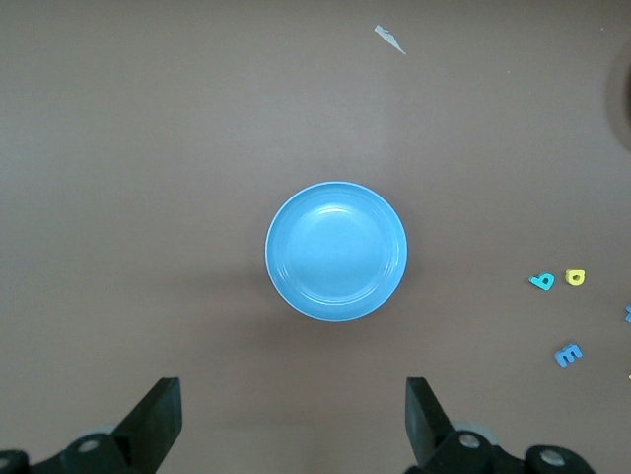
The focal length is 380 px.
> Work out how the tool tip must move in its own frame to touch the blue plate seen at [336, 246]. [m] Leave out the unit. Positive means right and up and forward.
[0.035, 0.021, 0.388]
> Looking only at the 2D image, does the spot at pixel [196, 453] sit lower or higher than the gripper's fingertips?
lower
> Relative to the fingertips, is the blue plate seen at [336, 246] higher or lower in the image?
higher
